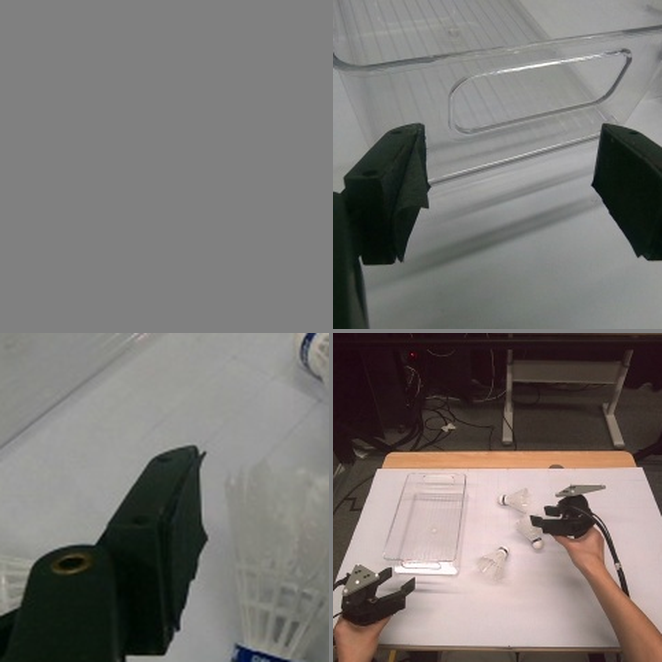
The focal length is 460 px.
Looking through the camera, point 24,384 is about 29 cm away.
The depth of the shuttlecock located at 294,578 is 14 cm.
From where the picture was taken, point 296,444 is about 21 cm away.
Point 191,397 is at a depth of 25 cm.
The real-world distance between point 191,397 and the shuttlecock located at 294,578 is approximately 14 cm.
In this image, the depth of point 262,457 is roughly 21 cm.
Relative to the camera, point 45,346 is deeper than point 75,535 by 9 cm.
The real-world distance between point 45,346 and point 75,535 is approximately 15 cm.
